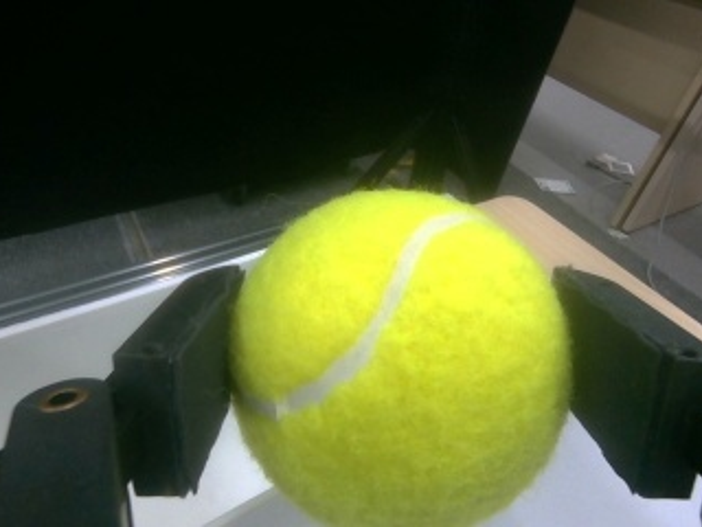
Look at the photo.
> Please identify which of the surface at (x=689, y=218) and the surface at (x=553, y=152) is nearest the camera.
the surface at (x=689, y=218)
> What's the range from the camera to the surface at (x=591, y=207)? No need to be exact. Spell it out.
one thousand seven hundred four millimetres
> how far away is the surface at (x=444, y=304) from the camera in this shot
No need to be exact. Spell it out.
sixty-three millimetres
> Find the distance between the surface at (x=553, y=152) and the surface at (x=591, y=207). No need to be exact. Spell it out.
three hundred eighty-seven millimetres
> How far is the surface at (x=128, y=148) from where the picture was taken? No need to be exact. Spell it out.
one thousand sixty-seven millimetres
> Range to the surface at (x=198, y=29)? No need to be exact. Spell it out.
nine hundred seventy-four millimetres
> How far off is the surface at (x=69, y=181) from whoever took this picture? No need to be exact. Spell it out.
one thousand fifty millimetres
